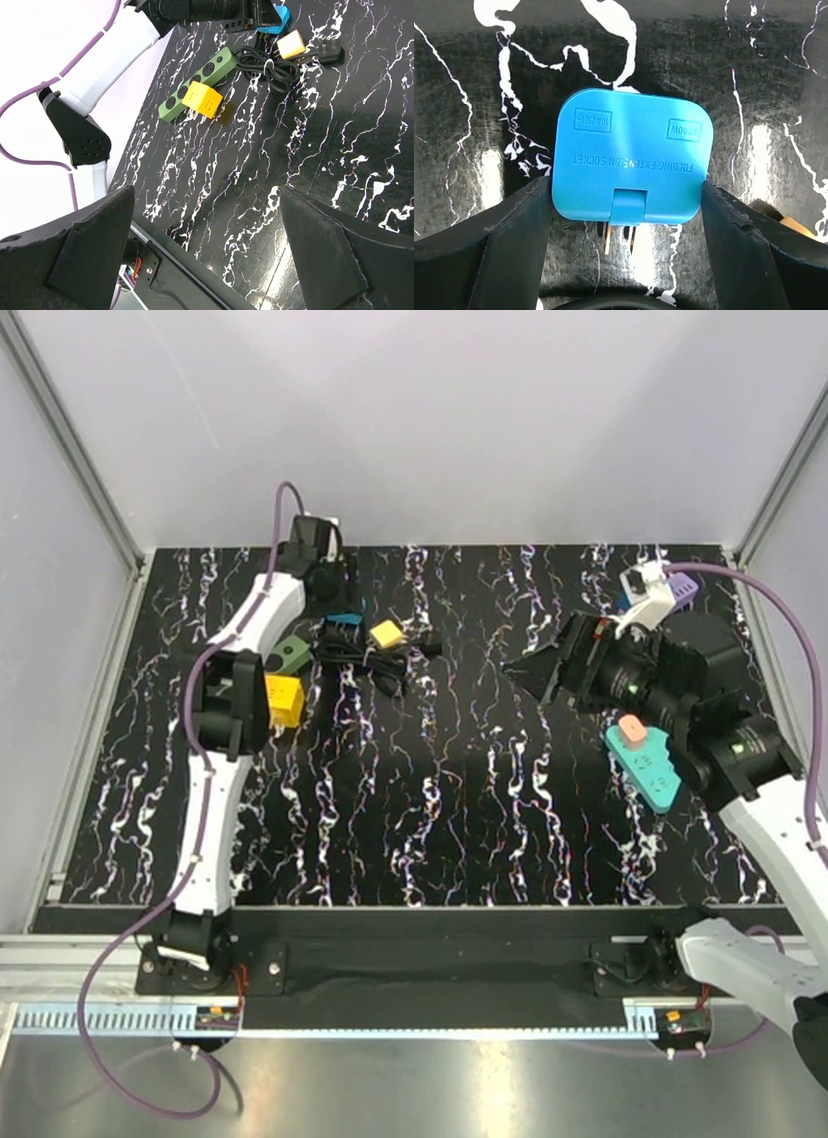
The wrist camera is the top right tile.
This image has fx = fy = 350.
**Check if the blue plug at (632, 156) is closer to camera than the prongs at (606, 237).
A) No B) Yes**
B

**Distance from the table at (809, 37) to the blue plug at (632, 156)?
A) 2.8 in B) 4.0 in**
B

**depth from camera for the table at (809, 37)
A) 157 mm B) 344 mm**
A

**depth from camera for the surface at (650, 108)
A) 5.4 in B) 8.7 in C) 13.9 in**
A

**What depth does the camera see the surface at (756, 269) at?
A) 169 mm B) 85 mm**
B

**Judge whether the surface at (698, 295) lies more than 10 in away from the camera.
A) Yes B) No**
B

